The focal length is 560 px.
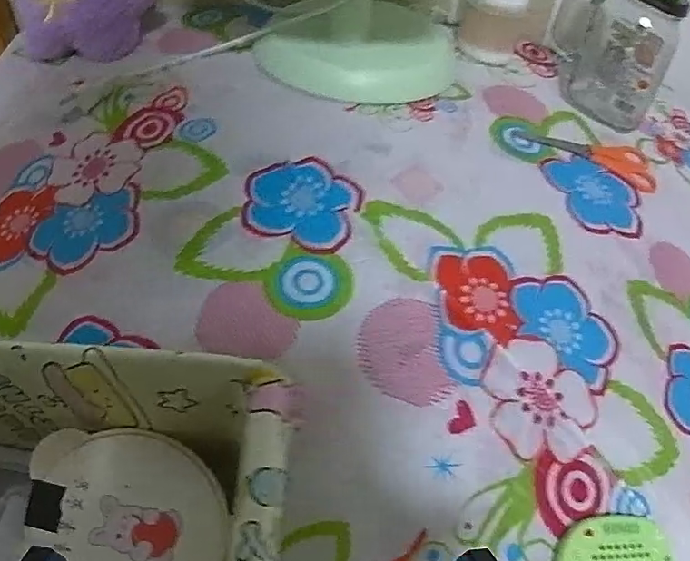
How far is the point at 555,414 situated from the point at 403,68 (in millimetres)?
285

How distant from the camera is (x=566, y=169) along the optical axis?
40.1 cm

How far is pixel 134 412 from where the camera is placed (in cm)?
18.1

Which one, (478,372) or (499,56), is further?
(499,56)

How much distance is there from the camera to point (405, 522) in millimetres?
233

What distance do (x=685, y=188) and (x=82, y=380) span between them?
0.47 meters

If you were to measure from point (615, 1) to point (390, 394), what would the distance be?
14.40 inches

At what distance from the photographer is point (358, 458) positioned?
0.817 ft

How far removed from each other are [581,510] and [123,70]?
46.8 centimetres

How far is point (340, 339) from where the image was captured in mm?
287

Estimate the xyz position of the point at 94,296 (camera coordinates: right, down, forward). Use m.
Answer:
(-0.139, 0.005, 0.291)

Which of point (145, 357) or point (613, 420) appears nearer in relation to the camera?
point (145, 357)

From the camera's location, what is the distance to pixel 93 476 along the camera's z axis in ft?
0.57

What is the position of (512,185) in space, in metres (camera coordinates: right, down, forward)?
(0.117, -0.070, 0.378)

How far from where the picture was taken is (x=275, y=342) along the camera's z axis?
28.2cm

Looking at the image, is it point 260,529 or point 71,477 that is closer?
point 260,529

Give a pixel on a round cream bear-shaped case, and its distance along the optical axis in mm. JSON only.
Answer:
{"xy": [136, 522], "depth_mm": 167}

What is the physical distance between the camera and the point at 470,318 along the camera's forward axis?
1.001 ft

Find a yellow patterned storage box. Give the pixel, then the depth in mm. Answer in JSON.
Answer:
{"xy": [262, 477], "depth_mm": 147}
